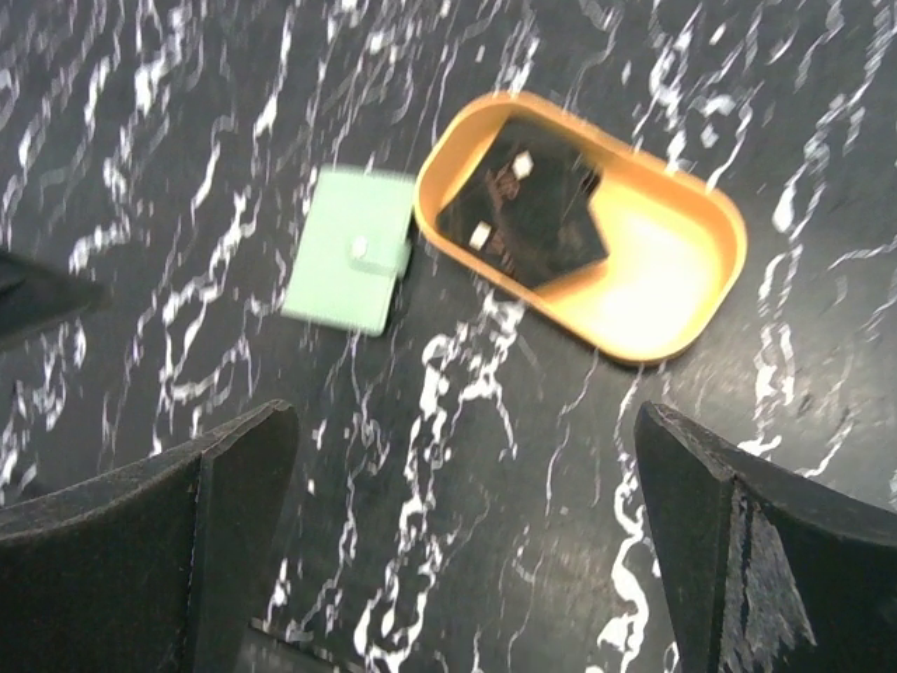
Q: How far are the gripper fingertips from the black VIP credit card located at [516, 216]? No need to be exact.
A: It measures 23cm.
